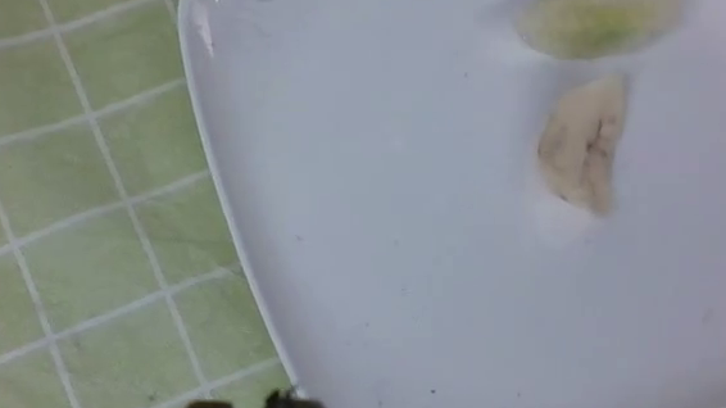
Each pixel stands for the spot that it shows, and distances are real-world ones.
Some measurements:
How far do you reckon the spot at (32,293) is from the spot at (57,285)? 1.0 centimetres
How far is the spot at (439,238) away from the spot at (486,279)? 2.4 centimetres
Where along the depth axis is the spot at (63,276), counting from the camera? 43.2 centimetres
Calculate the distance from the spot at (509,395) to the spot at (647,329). 6.0 centimetres
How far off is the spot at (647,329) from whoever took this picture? 45.7 centimetres
